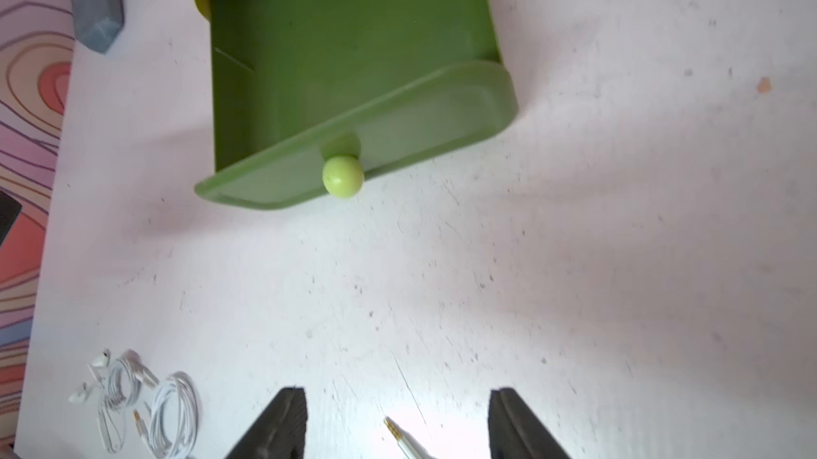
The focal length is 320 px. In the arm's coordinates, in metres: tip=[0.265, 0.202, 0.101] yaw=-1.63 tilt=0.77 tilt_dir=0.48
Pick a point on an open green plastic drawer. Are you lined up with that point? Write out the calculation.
Open green plastic drawer: at (346, 37)
Going straight down, the gripper lands at: (480, 351)
Error right in the image ≈ -0.087 m
Error up in the image ≈ 0.201 m
Image right, in the arm's axes = (cos(yaw), sin(yaw)) = (cos(-1.63), sin(-1.63)) = (-0.059, -0.998)
Image up, in the arm's axes = (-sin(yaw), cos(yaw)) = (0.998, -0.059)
Move = error right × image right + error up × image up = -0.087 × (-0.059, -0.998) + 0.201 × (0.998, -0.059) = (0.206, 0.075) m
Goal = tip + move = (0.265, 0.202) + (0.206, 0.075) = (0.471, 0.277) m
Length of the move = √(0.206² + 0.075²) = 0.219 m
Lined up (within 0.02 m)? 0.219 ≥ 0.02, so no
